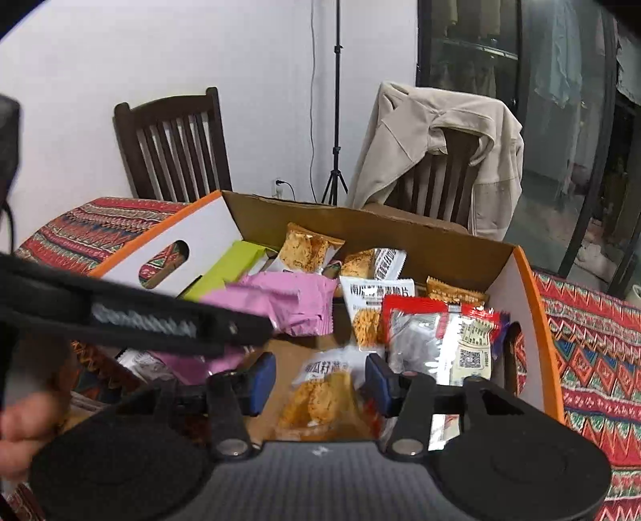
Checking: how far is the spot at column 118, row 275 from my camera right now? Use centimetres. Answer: 21.3 cm from the camera.
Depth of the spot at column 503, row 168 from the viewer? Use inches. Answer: I'd estimate 29.6 in.
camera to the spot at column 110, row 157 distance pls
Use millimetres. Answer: That's 586 mm.
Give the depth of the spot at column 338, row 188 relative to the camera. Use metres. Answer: 1.638 m, roughly.
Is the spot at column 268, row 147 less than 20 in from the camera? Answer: no
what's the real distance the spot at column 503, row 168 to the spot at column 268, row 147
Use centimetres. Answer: It comes to 95.9 cm.
